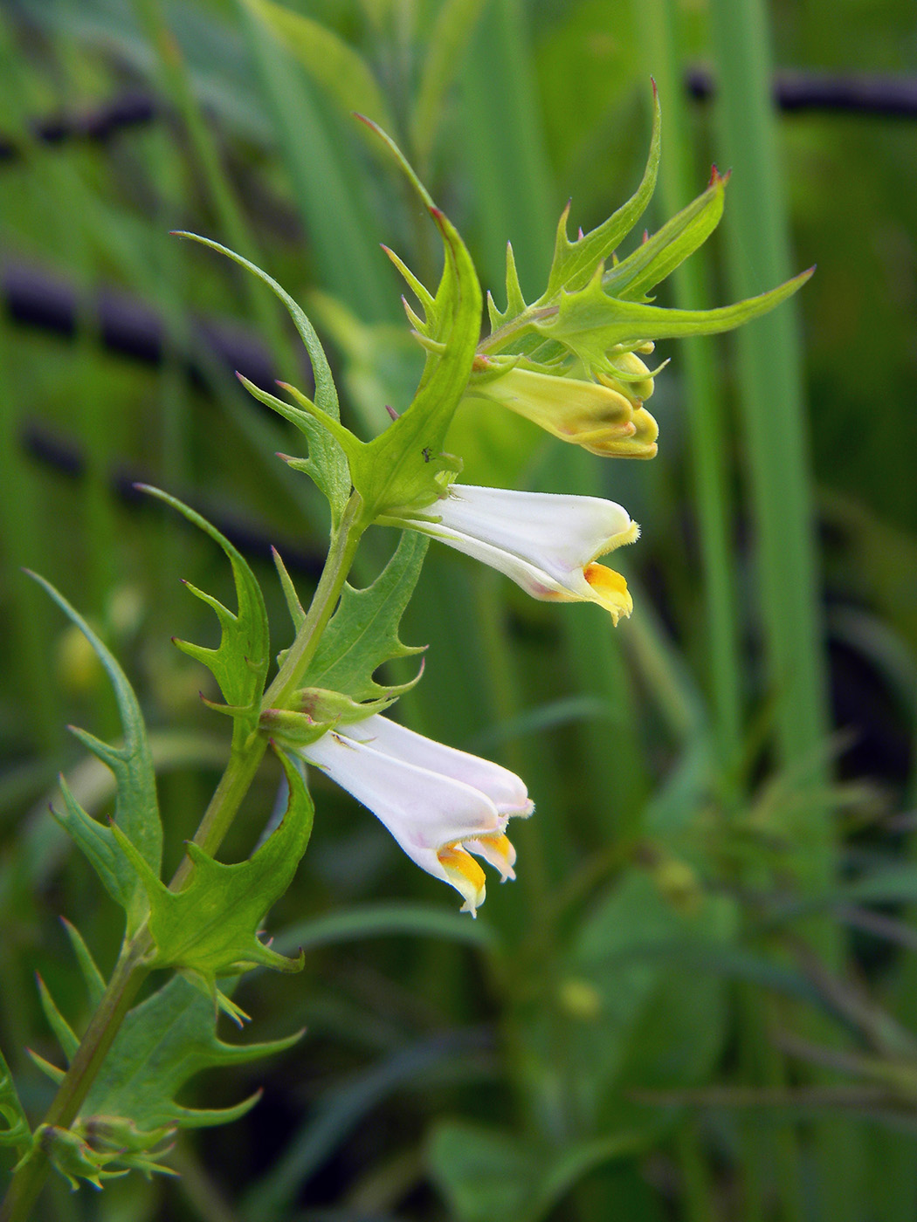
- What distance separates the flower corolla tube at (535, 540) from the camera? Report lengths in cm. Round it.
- Around 9 centimeters.
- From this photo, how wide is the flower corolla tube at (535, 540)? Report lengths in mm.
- Approximately 6 millimeters.
